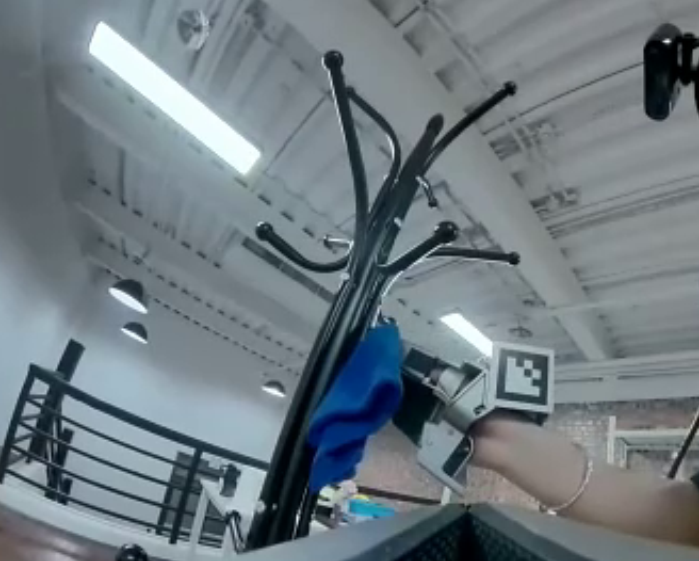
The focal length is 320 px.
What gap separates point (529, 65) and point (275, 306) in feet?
14.397

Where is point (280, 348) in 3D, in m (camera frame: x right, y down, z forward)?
(-1.475, 1.384, 6.818)

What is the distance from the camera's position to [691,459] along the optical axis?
141.9 cm

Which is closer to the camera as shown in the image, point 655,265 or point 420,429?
point 420,429

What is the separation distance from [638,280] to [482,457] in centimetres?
266.3

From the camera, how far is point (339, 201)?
107.70 inches

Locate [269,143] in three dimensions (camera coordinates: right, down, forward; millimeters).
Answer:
(-635, -1038, 2525)

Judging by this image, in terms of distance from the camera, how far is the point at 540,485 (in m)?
0.209

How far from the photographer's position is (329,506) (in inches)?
80.08

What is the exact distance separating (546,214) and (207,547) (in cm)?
379.3

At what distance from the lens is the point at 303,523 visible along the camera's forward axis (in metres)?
0.248

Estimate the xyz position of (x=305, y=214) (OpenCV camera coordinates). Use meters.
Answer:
(-0.403, -0.599, 3.050)

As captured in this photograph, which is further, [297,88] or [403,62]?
[297,88]

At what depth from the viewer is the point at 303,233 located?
3.264 m

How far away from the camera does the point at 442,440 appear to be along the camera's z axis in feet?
0.901

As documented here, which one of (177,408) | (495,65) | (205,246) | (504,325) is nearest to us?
(495,65)

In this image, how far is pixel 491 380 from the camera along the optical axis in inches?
10.38

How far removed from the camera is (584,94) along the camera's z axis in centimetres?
127.0

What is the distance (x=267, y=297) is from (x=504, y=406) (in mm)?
4902

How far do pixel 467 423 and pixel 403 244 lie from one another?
2.635 m

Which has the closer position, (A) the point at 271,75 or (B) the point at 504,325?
(A) the point at 271,75

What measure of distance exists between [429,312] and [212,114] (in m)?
2.797

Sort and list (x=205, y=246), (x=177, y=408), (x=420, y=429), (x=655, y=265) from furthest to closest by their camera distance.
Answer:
1. (x=177, y=408)
2. (x=205, y=246)
3. (x=655, y=265)
4. (x=420, y=429)
